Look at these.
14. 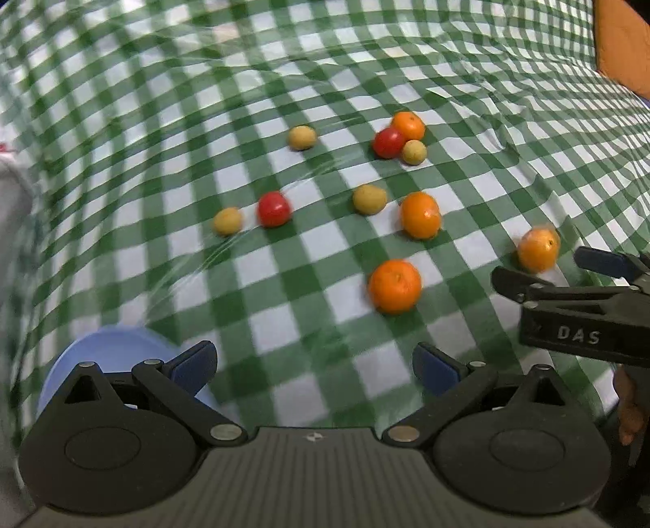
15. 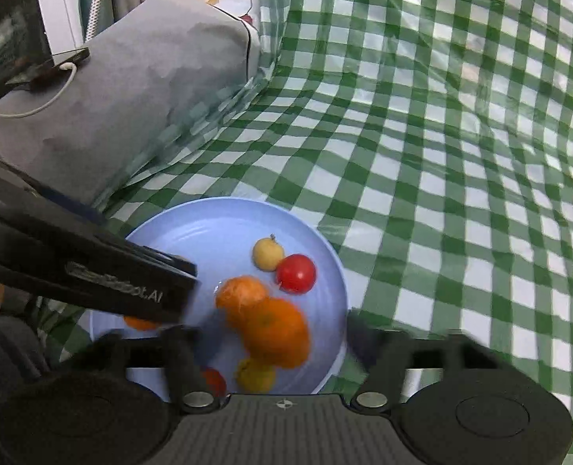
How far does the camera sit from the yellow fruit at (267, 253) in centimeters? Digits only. 23.3
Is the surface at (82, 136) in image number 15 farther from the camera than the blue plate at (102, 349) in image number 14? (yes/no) yes
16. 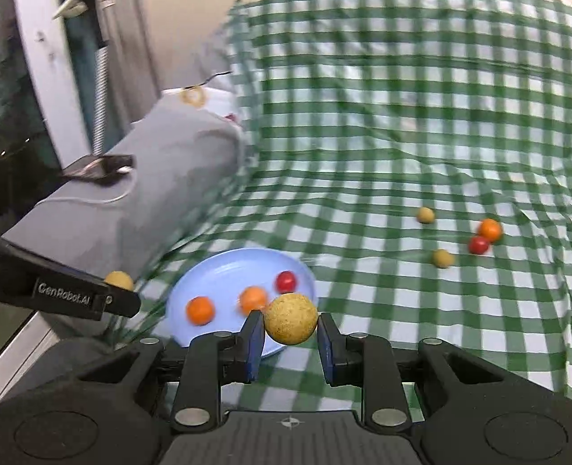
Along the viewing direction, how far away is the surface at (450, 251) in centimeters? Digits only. 47.1
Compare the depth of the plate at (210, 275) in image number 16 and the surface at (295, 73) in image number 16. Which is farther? surface at (295, 73) in image number 16
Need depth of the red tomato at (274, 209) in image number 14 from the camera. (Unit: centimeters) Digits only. 25.2
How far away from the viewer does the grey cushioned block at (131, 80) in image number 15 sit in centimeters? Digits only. 26.4
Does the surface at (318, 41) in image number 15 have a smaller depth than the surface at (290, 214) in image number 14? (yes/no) no
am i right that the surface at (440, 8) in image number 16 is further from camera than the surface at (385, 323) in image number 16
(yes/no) yes
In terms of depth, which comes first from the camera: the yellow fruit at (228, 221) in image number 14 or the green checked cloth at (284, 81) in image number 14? yellow fruit
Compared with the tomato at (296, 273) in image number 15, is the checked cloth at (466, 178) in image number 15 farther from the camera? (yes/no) yes
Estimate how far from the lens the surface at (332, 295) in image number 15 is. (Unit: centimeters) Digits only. 21.1
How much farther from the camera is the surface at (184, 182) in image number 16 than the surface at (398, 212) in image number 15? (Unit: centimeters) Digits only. 28.3
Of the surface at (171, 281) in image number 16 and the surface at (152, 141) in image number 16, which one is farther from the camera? surface at (152, 141) in image number 16
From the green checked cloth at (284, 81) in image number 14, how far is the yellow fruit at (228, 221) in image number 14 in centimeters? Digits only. 24.5
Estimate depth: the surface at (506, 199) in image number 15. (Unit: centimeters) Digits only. 30.2
